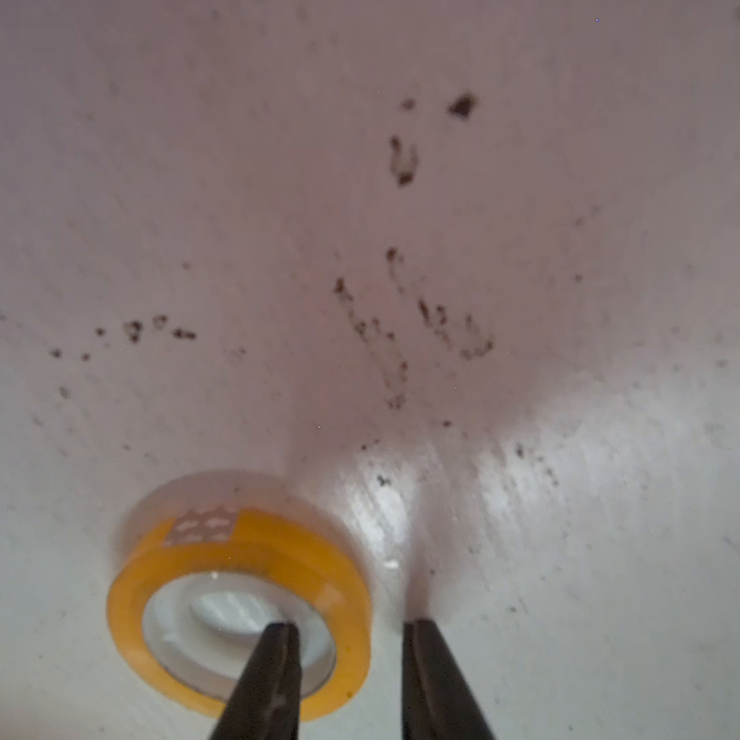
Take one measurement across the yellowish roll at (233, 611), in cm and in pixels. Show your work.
Physical size ≈ 5.3 cm
Opposite edges: (108, 606), (370, 618)
Size in the image = √((370 - 108)² + (618 - 606)²) = 262 px
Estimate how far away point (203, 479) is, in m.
0.09
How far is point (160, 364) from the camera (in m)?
0.07
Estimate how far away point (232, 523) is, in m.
0.09
